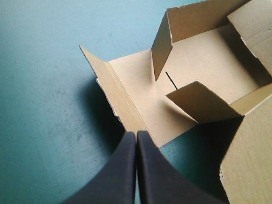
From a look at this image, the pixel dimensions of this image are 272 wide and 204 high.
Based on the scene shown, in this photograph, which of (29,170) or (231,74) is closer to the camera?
(29,170)

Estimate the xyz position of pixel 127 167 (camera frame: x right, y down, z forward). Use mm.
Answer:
(-3, 29, 80)

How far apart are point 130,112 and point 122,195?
27.4 centimetres

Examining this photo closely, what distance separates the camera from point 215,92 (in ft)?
1.487

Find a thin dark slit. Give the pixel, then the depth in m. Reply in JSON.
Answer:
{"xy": [170, 78], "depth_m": 0.436}

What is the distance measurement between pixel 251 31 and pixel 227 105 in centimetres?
26.1

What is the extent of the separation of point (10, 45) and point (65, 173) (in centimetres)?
23.7

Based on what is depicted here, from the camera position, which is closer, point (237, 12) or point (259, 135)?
point (259, 135)

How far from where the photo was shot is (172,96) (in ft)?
1.220

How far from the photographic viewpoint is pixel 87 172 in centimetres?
30.7

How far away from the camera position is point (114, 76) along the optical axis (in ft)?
1.257

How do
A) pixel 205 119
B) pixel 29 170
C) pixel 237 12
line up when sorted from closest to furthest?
pixel 29 170
pixel 205 119
pixel 237 12

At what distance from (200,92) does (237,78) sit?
22.6 centimetres

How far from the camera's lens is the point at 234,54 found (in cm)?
52.7

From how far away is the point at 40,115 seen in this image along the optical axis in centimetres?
32.4

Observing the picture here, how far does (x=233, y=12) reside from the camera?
1.622 ft

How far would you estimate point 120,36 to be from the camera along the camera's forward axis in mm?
447

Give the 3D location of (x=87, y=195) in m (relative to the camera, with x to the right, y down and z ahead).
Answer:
(-0.014, 0.030, 0.062)
